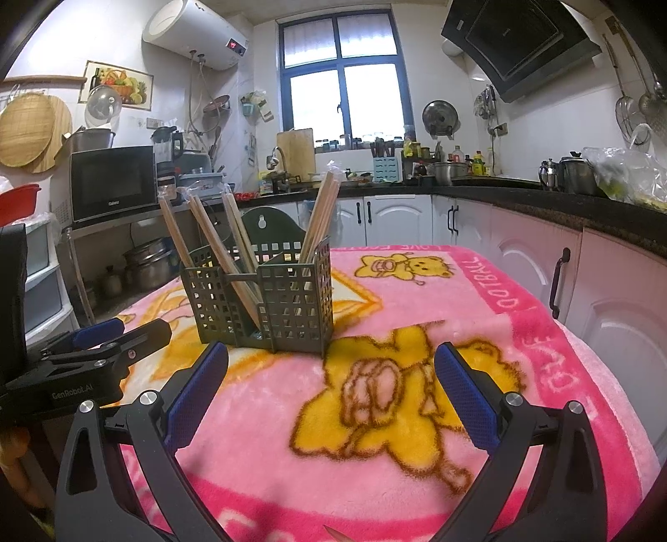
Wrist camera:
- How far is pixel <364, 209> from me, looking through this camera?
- 147.0 centimetres.
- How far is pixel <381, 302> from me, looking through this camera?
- 38.3 centimetres.
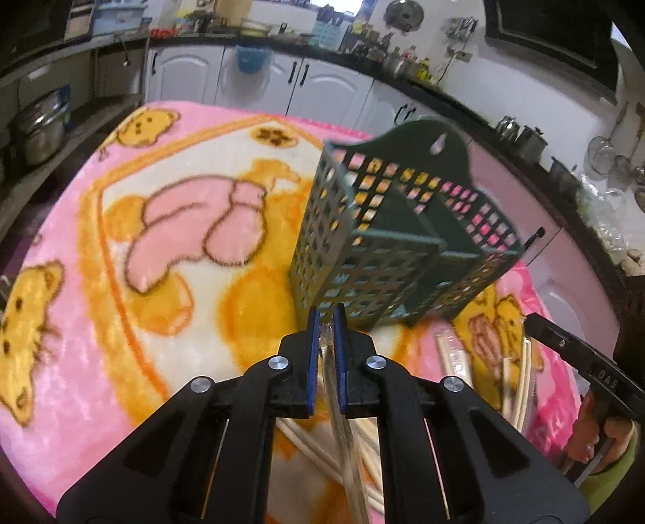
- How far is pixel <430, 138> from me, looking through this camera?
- 15.3 centimetres.
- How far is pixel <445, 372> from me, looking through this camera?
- 19.3 centimetres.
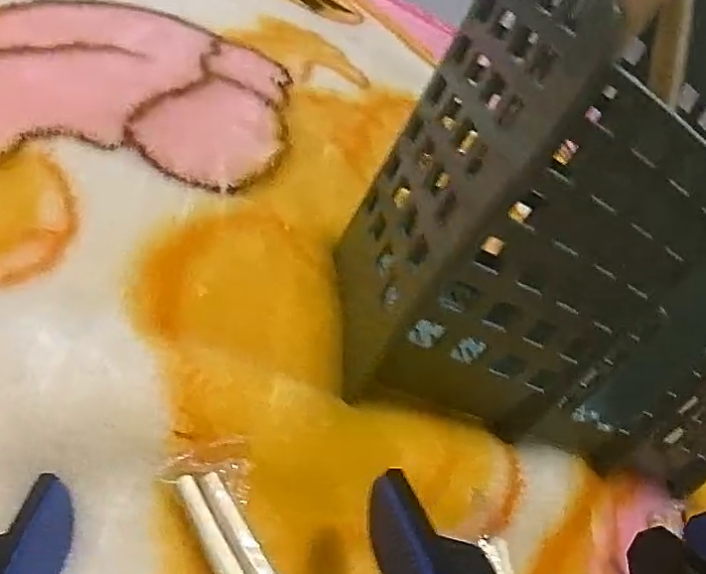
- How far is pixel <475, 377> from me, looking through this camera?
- 16.6 centimetres.
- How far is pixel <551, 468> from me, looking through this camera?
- 18.4 centimetres.
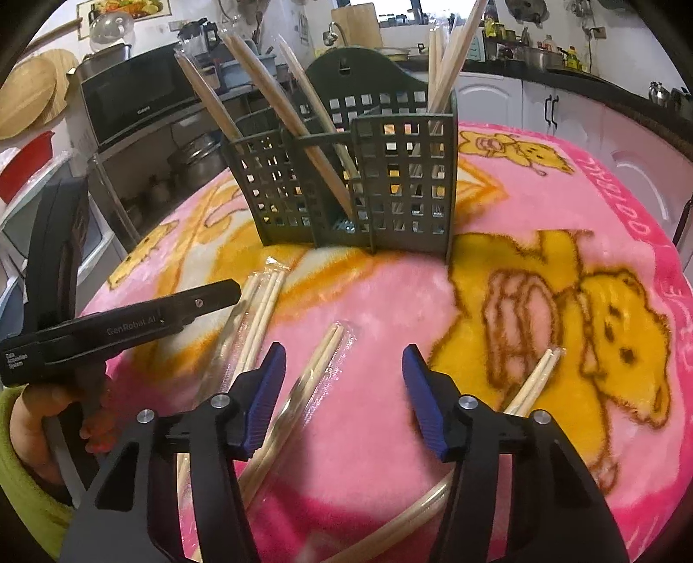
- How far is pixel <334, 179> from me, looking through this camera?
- 18.3 centimetres.
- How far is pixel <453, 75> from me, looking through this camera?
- 10.6 centimetres.
